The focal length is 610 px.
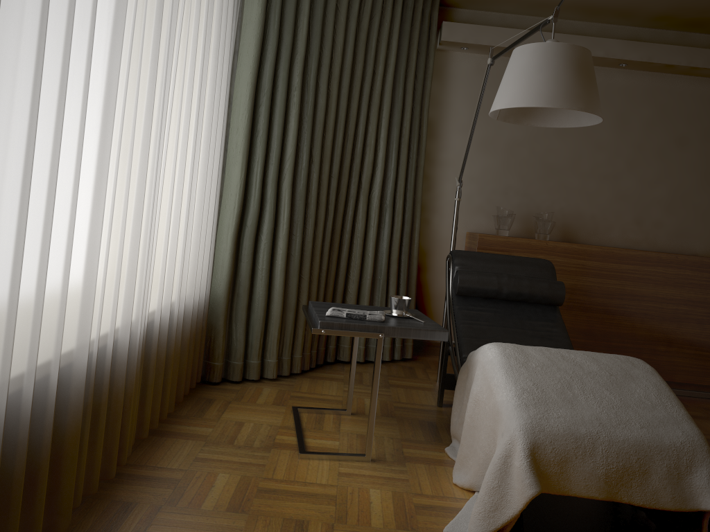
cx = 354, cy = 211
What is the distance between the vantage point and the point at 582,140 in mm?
4354

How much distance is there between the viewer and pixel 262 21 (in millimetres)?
3103

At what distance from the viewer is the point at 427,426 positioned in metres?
2.82

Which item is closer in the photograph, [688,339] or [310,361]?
[310,361]

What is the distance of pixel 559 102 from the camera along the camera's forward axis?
2294mm

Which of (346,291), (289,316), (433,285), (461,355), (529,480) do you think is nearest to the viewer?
(529,480)

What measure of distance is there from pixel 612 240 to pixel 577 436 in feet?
9.26

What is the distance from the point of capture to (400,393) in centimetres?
332

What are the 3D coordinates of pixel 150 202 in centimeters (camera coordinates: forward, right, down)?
(202, -67, -3)

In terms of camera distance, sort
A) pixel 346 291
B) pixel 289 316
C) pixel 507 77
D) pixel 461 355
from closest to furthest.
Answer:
pixel 507 77
pixel 461 355
pixel 289 316
pixel 346 291

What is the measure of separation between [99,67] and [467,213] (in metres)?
3.15

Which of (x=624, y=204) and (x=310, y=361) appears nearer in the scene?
(x=310, y=361)

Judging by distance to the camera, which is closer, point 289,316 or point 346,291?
point 289,316

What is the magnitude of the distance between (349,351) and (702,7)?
10.2ft

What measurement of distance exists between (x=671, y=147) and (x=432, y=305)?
6.70 ft

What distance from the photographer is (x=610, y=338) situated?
3905mm

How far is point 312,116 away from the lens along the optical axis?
338 cm

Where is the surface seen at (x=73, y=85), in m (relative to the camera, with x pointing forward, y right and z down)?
(1.46, -0.67, -0.30)

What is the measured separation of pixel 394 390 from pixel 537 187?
186 centimetres

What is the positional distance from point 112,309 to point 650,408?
5.58 feet

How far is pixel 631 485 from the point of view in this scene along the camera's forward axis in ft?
5.84

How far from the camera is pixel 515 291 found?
314 cm

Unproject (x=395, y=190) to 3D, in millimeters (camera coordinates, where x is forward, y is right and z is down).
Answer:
(3987, 264, -135)
